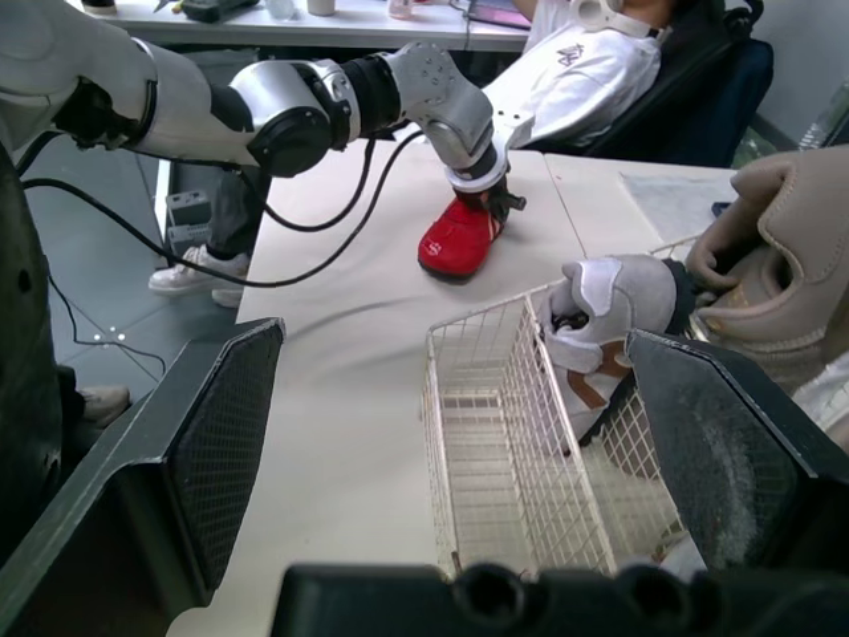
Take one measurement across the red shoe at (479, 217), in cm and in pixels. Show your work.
True span: about 12.2 cm
Endpoints: (433, 275), (504, 186)
Span in pixels = sqrt((504 - 433)^2 + (275 - 186)^2) = 114 px
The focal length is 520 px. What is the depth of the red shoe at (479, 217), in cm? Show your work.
Distance = focal length * true span / span in pixels = 520 * 12.2 / 114 = 55.6 cm
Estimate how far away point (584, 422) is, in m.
0.345
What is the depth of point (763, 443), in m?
0.065
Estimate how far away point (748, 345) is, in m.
0.253
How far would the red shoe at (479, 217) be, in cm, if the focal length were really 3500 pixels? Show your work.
Distance = focal length * true span / span in pixels = 3500 * 12.2 / 114 = 374.6 cm
